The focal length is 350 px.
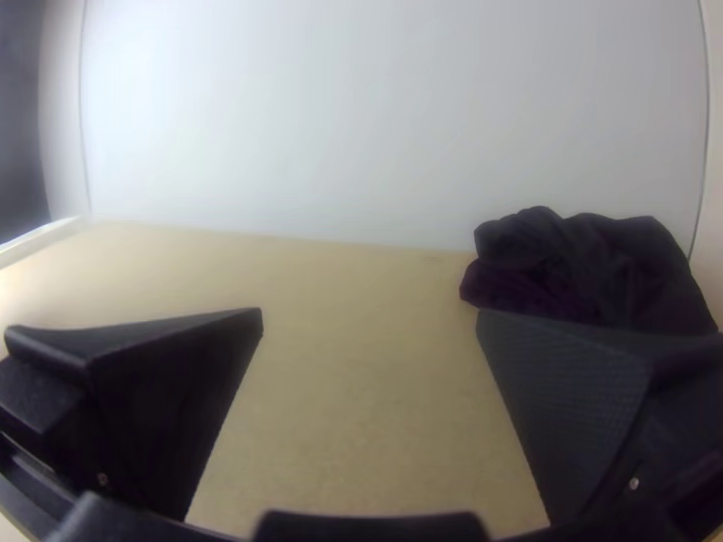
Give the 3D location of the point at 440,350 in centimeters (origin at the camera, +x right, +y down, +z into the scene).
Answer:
(7.6, 7.9, 32.7)

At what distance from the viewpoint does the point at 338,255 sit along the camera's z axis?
553mm

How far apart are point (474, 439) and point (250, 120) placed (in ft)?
2.396

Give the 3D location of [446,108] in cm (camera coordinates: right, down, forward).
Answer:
(15.6, -29.5, 56.9)

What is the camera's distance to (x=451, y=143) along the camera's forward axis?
1.944ft

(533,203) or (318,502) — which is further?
(533,203)

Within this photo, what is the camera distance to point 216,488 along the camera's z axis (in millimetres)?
186

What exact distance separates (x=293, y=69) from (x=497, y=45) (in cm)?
41.1

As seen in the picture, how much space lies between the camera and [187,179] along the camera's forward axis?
0.805 metres

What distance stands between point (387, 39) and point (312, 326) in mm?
530

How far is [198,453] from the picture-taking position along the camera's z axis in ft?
0.235

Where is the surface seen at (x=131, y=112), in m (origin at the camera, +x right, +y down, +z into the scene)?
(-0.712, -0.454, 0.795)

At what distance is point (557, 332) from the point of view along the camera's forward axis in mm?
67

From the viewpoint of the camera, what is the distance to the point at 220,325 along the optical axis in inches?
3.28

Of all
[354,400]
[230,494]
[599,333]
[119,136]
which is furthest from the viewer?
[119,136]

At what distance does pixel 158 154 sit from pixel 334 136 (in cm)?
55.0

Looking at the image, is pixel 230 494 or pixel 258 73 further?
pixel 258 73

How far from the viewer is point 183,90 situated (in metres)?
0.709

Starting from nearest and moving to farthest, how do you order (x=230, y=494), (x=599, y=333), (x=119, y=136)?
(x=599, y=333) < (x=230, y=494) < (x=119, y=136)

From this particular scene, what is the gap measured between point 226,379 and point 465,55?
639 mm

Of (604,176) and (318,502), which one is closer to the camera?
(318,502)

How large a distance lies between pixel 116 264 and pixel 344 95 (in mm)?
547

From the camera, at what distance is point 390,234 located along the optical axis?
0.699 meters
